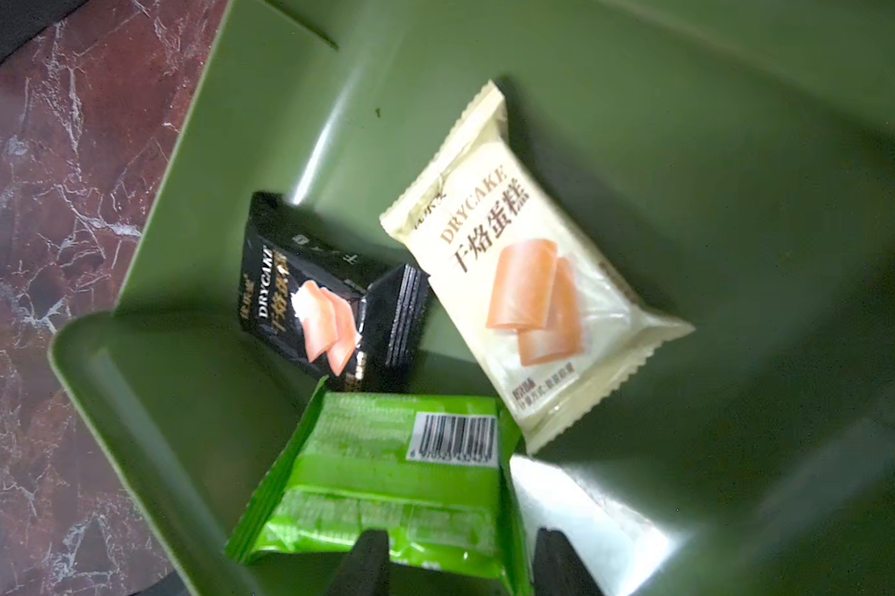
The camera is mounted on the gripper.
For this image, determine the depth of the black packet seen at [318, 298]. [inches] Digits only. 6
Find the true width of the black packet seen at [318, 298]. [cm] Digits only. 4
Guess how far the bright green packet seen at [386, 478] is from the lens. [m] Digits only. 0.12
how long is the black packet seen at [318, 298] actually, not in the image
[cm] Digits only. 7
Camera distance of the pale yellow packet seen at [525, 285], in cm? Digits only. 12
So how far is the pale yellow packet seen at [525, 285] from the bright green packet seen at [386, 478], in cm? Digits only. 6
